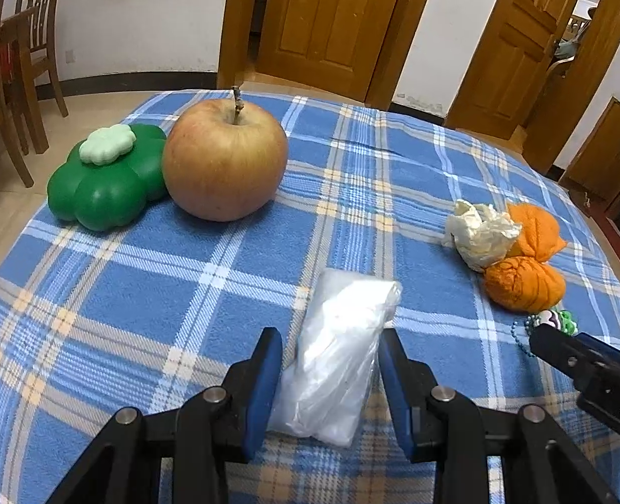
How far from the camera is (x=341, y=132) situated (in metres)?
0.26

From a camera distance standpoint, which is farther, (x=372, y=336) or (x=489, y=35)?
(x=489, y=35)

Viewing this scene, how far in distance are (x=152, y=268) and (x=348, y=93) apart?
190.8 centimetres

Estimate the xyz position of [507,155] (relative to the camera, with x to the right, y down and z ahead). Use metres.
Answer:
(0.231, -0.117, 0.298)

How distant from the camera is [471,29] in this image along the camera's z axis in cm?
113.7

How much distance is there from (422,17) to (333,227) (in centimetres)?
161.2

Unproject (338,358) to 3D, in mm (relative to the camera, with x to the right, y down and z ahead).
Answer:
(10, 38, 105)

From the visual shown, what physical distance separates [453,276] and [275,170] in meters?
0.12

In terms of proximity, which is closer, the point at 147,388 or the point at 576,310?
the point at 147,388

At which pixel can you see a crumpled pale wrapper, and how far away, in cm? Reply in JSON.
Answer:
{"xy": [482, 231], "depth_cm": 15.4}

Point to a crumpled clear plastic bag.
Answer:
(337, 367)

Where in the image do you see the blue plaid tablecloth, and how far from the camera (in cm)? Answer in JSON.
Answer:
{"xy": [136, 306], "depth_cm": 12.6}

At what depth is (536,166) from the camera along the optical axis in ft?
5.86

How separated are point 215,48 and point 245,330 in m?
1.72

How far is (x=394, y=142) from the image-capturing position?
26.8 centimetres

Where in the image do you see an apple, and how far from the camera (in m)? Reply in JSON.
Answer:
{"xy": [224, 158], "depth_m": 0.133}

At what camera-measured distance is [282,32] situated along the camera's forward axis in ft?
5.21

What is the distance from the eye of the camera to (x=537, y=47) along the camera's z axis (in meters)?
1.35

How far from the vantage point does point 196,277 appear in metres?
0.14

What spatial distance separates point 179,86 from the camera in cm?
149.3

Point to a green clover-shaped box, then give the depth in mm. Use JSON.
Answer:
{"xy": [106, 176], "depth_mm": 143}

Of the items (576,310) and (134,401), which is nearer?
(134,401)
